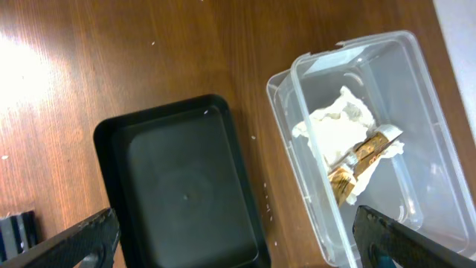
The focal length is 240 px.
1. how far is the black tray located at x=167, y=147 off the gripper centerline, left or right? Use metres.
left by 0.108
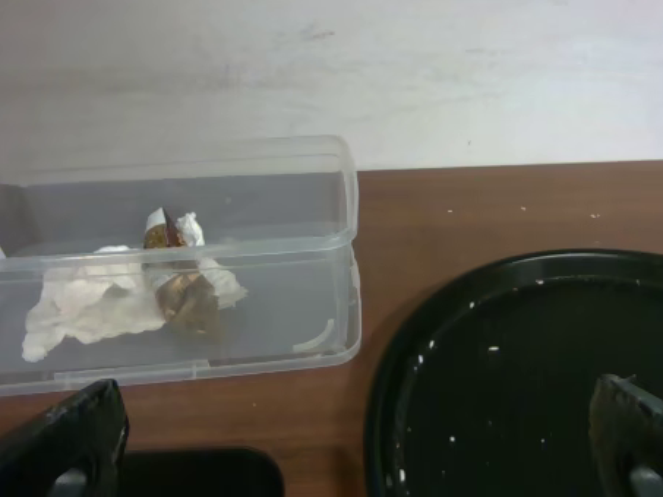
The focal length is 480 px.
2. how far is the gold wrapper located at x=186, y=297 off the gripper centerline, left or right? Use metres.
left by 0.120
